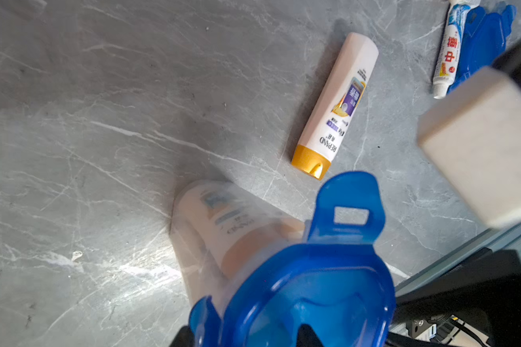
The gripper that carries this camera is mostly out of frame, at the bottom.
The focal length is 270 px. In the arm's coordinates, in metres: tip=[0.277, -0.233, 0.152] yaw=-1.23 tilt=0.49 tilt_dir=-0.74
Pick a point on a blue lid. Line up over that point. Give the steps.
Blue lid: at (307, 305)
Going straight down, the gripper lands at: (247, 339)
Offset right in the image ≈ 0.022 m
Offset up in the image ≈ 0.009 m
Image right, in the arm's axes = (cos(yaw), sin(yaw)) = (cos(-1.23), sin(-1.23)) = (0.334, -0.942)
Image up, in the arm's axes = (-sin(yaw), cos(yaw)) = (0.942, 0.334)
Move = offset right × image right + offset up × image up = 0.022 × (0.334, -0.942) + 0.009 × (0.942, 0.334) = (0.016, -0.018) m
Goal = tip + move = (0.277, -0.233) + (0.016, -0.018) = (0.293, -0.251) m
Length of the move = √(0.016² + (-0.018)²) = 0.024 m
Already lined up (within 0.02 m)? 0.024 ≥ 0.02, so no
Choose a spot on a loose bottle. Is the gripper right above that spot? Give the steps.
Loose bottle: at (336, 99)
Going straight down, the gripper lands at: (247, 339)
Offset right in the image ≈ 0.136 m
Offset up in the image ≈ 0.085 m
Image right, in the arm's axes = (cos(yaw), sin(yaw)) = (cos(-1.23), sin(-1.23)) = (0.334, -0.942)
Image up, in the arm's axes = (-sin(yaw), cos(yaw)) = (0.942, 0.334)
Move = offset right × image right + offset up × image up = 0.136 × (0.334, -0.942) + 0.085 × (0.942, 0.334) = (0.125, -0.100) m
Goal = tip + move = (0.277, -0.233) + (0.125, -0.100) = (0.402, -0.333) m
Length of the move = √(0.125² + (-0.100)²) = 0.160 m
Lined up (within 0.02 m)? 0.160 ≥ 0.02, so no
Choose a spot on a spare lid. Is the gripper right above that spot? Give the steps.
Spare lid: at (488, 34)
Going straight down, the gripper lands at: (247, 339)
Offset right in the image ≈ 0.374 m
Offset up in the image ≈ 0.161 m
Image right, in the arm's axes = (cos(yaw), sin(yaw)) = (cos(-1.23), sin(-1.23)) = (0.334, -0.942)
Image up, in the arm's axes = (-sin(yaw), cos(yaw)) = (0.942, 0.334)
Move = offset right × image right + offset up × image up = 0.374 × (0.334, -0.942) + 0.161 × (0.942, 0.334) = (0.277, -0.299) m
Goal = tip + move = (0.277, -0.233) + (0.277, -0.299) = (0.554, -0.532) m
Length of the move = √(0.277² + (-0.299)²) = 0.408 m
Lined up (within 0.02 m)? 0.408 ≥ 0.02, so no
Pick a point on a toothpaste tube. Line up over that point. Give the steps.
Toothpaste tube: at (448, 46)
Going straight down, the gripper lands at: (247, 339)
Offset right in the image ≈ 0.302 m
Offset up in the image ≈ 0.142 m
Image right, in the arm's axes = (cos(yaw), sin(yaw)) = (cos(-1.23), sin(-1.23)) = (0.334, -0.942)
Image up, in the arm's axes = (-sin(yaw), cos(yaw)) = (0.942, 0.334)
Move = offset right × image right + offset up × image up = 0.302 × (0.334, -0.942) + 0.142 × (0.942, 0.334) = (0.235, -0.237) m
Goal = tip + move = (0.277, -0.233) + (0.235, -0.237) = (0.512, -0.470) m
Length of the move = √(0.235² + (-0.237)²) = 0.334 m
Already lined up (within 0.02 m)? 0.334 ≥ 0.02, so no
